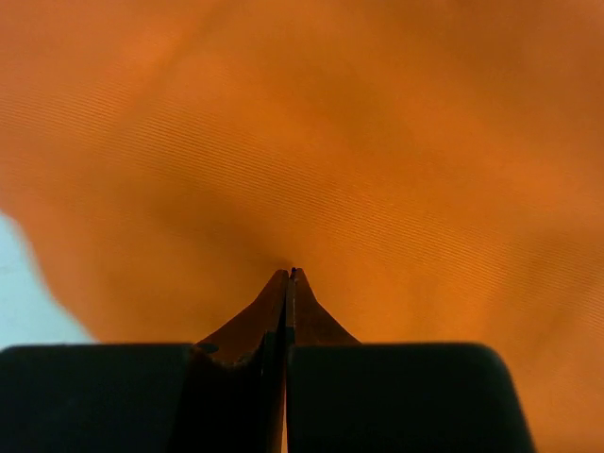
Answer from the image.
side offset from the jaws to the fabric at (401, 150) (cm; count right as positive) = 4.4
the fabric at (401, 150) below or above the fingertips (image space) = above
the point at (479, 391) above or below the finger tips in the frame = below
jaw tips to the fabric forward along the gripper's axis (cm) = 3.7
